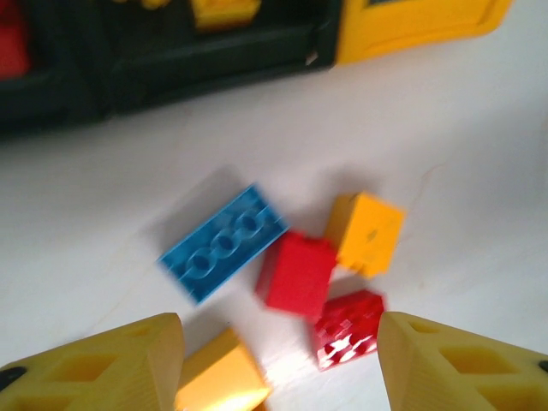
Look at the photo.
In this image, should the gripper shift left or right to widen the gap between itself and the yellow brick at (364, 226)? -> left
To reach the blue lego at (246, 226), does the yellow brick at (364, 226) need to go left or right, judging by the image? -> left
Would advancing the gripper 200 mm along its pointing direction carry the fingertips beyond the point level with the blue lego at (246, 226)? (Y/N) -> Y
